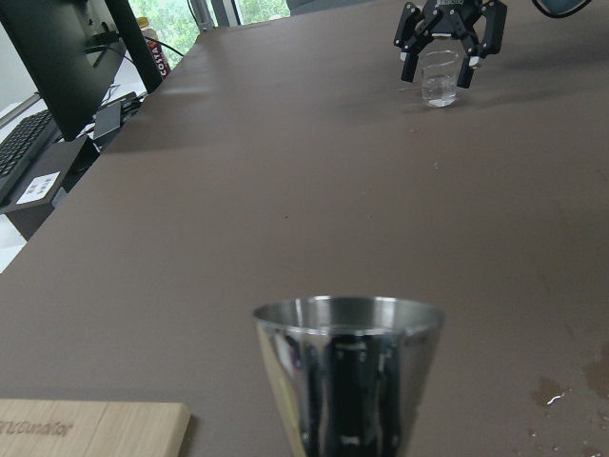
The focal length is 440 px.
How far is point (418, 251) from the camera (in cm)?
41.7
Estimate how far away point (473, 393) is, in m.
0.305
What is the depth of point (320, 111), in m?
0.675
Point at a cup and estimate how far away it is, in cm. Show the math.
Location: (441, 66)
Edge pixels: (422, 79), (457, 79)
Size in pixels = 457 − 422 = 35 px
Actual size ≈ 4.7 cm
Distance = focal length × actual size ÷ size in pixels = 440 × 4.7 ÷ 35 = 59.1 cm
